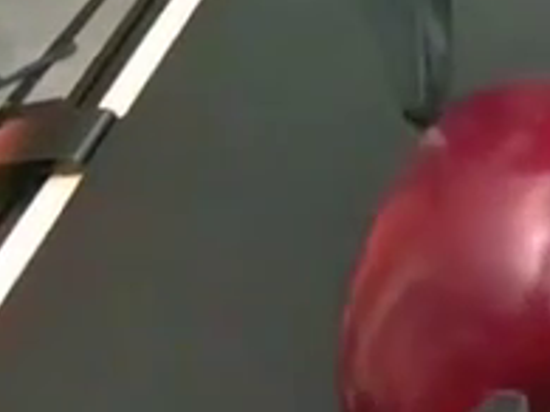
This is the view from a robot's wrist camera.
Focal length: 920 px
[request] Out of point (542, 272) and point (212, 356), which one is the farther away?
[reply] Point (212, 356)
[request] Distance of point (173, 227) from camera < 0.15 m?
[reply] Nope
[request] How far is point (430, 371) from me, looking through this camera?
[reply] 0.116 m
[request] Which is the more distant of point (179, 351) and point (373, 94)?
[reply] Point (373, 94)
[request] Give the depth of point (528, 218) relative to the camera.
[reply] 0.114 m
